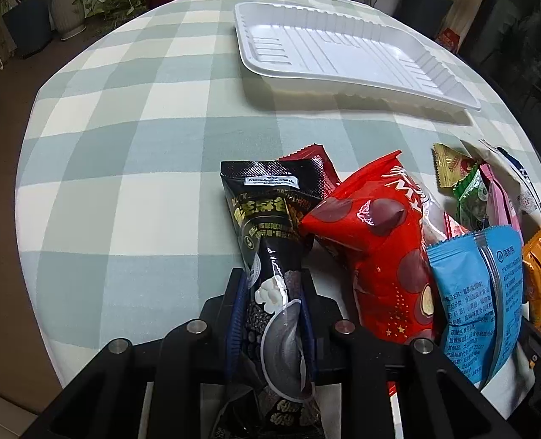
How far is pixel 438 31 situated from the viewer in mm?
1427

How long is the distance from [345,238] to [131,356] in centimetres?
8.8

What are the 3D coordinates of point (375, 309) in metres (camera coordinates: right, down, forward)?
(0.043, 0.038, 0.097)

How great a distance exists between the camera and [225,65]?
0.710 ft

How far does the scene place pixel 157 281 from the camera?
0.122 meters

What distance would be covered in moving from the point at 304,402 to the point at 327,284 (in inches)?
2.54

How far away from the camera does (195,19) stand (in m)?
0.273

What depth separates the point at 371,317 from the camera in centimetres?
10.0

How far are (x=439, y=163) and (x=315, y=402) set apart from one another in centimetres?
19.6

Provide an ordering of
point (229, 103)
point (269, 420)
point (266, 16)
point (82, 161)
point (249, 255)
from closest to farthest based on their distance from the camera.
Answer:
point (269, 420) → point (249, 255) → point (82, 161) → point (229, 103) → point (266, 16)

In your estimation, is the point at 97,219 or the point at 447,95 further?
the point at 447,95

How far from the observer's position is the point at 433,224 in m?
0.138

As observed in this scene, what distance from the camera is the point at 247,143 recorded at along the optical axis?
17.2 centimetres

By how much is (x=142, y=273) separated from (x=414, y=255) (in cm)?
12.8

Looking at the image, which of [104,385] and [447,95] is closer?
[104,385]

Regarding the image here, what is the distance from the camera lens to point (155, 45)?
23.1cm

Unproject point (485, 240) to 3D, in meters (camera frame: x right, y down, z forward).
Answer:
(0.102, 0.011, 0.092)

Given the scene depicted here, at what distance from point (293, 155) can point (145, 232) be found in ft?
0.320

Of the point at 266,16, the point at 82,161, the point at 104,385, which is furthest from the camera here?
the point at 266,16

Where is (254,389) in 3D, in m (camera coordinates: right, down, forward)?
(-0.006, 0.065, 0.084)

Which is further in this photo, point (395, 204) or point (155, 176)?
point (155, 176)

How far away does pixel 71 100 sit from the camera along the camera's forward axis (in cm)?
18.0

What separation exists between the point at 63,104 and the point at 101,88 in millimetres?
43
